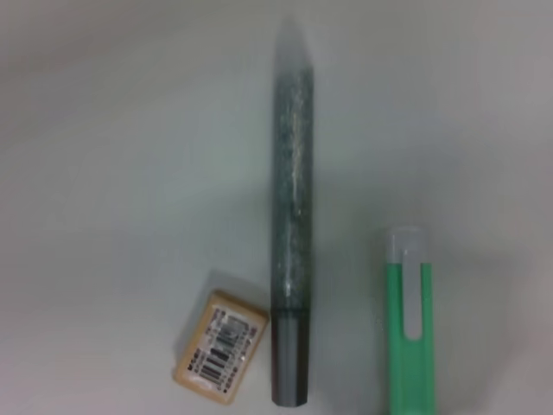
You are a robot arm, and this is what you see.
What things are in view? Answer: There is a dark pen-like object, a small tan eraser-like block with a barcode label, and a green object with a clear end and a clip, all on a pale surface.
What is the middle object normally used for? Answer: It looks like a pen or marker, which is used for writing or drawing.
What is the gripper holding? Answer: No gripper is visible, and nothing appears to be held.
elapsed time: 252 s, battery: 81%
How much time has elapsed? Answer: The elapsed time is 252 seconds.
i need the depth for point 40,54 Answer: Approx. 188 mm.
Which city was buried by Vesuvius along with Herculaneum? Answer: Pompeii was buried by the eruption of Vesuvius in AD 79.
